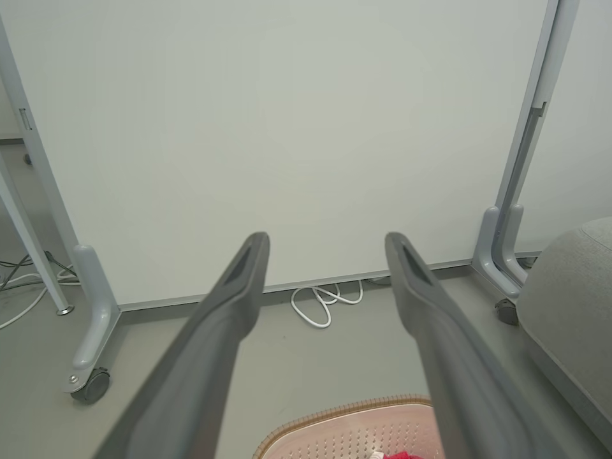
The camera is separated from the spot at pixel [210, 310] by 81 mm.
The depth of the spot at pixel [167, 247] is 708 mm.
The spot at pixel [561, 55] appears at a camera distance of 599 mm.
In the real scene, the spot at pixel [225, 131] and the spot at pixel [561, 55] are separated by 733 mm, point to point.
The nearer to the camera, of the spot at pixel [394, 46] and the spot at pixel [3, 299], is the spot at pixel [394, 46].
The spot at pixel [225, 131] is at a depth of 603 mm.
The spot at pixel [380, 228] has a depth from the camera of 757 mm.
